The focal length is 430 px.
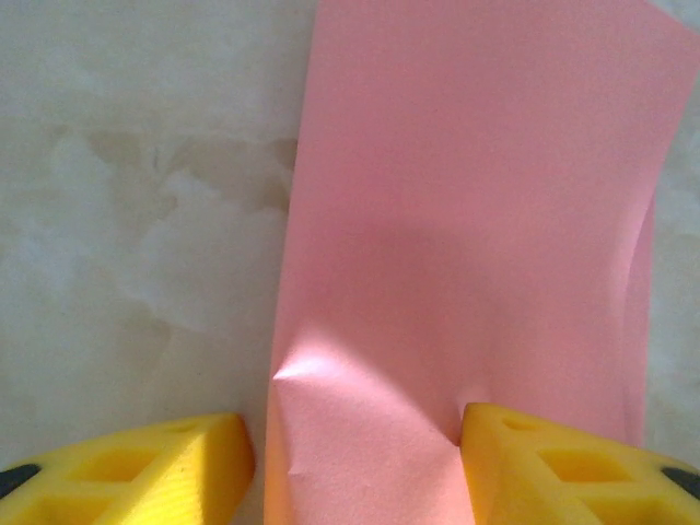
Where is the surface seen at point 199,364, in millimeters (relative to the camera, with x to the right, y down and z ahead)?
(-30, 20, 89)

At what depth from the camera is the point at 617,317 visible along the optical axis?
105 mm

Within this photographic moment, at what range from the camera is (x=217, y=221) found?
89 millimetres

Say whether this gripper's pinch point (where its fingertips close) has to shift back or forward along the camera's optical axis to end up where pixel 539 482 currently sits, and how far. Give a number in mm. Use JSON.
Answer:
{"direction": "back", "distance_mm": 33}

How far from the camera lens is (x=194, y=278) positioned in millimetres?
88

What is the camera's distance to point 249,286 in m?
0.090

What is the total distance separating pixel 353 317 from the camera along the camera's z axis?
9.2cm

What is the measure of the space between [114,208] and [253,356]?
0.134ft

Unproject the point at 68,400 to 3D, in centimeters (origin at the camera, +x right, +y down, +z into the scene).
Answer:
(-5.4, 2.7, 8.4)

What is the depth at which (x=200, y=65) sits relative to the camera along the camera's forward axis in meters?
0.088

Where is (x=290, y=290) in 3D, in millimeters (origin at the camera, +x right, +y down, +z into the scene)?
(-11, 5, 91)

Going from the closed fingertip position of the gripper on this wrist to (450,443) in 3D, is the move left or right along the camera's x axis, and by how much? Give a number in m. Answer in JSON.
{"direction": "right", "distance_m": 0.023}

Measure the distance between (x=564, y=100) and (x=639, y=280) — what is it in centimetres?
4.9

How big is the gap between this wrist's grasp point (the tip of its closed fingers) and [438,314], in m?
0.031

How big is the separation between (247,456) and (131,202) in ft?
0.188

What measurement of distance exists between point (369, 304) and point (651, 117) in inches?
3.40

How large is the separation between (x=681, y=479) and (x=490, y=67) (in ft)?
0.281

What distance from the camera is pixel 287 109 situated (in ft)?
0.300

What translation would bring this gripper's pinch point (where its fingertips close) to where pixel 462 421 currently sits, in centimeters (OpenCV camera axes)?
(2.6, 0.1, 0.3)

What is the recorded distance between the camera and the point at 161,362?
87mm

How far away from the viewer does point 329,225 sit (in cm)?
9.1

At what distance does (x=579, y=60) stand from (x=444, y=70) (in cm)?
3.5
